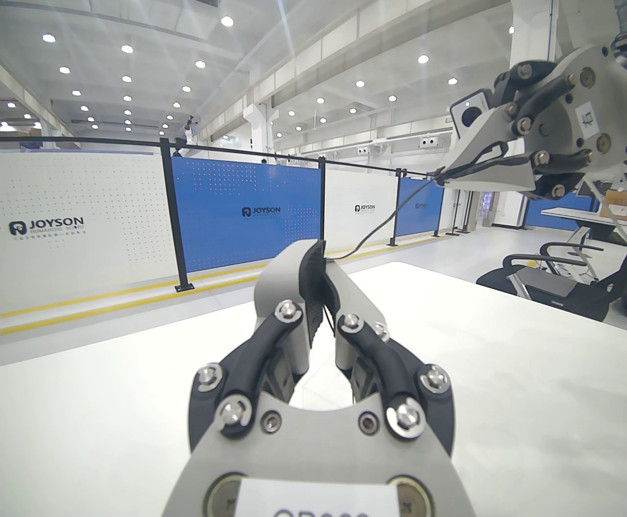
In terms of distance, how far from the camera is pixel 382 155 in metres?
5.903

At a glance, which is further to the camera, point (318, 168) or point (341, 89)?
point (341, 89)

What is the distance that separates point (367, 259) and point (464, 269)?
1.063 m

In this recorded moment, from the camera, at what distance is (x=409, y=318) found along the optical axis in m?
0.458

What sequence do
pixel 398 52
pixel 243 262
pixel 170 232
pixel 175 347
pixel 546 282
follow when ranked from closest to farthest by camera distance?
pixel 175 347 → pixel 546 282 → pixel 170 232 → pixel 243 262 → pixel 398 52

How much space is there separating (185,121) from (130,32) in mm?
2864

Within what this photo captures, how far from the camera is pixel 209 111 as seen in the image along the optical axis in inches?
233.18

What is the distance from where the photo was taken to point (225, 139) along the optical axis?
633.2 centimetres

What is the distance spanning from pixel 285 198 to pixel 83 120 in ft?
23.708

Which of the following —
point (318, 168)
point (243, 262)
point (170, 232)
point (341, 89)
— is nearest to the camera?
point (170, 232)

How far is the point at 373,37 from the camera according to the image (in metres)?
4.286

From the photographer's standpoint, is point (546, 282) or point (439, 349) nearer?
point (439, 349)

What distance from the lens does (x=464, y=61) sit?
4233 mm

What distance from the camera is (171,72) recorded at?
4.547m

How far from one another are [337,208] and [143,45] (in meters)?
4.694

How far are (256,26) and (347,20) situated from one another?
1.691 meters

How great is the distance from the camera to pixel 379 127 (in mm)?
5803

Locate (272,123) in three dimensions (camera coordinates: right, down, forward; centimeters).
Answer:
(-125.3, -368.2, 628.1)

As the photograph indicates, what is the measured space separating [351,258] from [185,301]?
185.3 centimetres

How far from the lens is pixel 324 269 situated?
12.2 centimetres

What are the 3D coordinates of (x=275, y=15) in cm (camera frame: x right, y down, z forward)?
(-74.5, -413.9, 373.4)

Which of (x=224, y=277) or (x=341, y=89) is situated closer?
(x=224, y=277)

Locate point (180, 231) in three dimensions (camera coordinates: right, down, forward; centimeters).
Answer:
(-102.3, -19.9, 171.5)
